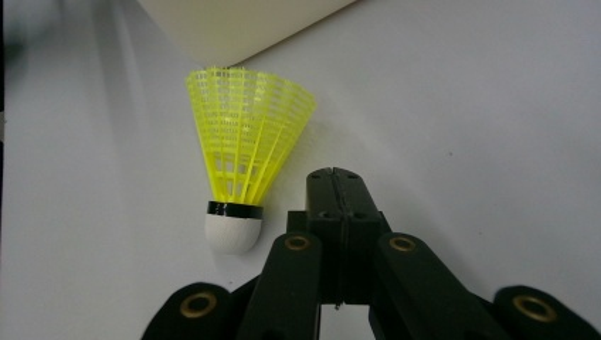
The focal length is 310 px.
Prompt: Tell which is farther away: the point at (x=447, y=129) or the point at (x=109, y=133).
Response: point at (x=109, y=133)

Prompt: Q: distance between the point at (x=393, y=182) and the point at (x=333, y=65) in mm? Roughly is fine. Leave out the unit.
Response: 87

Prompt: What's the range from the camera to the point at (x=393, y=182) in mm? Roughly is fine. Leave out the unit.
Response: 154

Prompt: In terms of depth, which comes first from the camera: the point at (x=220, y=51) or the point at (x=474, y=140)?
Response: point at (x=474, y=140)

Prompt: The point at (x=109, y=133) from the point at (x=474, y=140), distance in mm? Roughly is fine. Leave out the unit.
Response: 230

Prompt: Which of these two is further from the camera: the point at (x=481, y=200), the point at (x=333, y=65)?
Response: point at (x=333, y=65)

